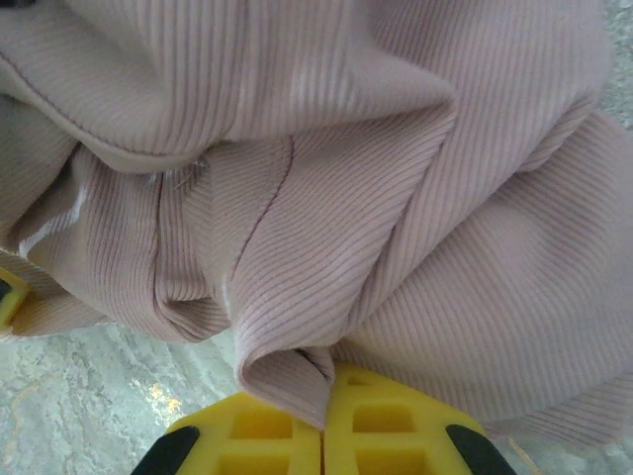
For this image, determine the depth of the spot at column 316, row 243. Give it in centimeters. approx. 6.6 centimeters
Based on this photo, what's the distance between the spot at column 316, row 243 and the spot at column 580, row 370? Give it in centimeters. approx. 6.3 centimeters
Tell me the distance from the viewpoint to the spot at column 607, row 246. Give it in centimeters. approx. 7.6 centimeters
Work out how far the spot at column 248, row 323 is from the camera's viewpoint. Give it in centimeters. approx. 6.3 centimeters
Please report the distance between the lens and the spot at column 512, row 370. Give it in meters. approx. 0.077 meters
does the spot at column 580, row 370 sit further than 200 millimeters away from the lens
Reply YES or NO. NO
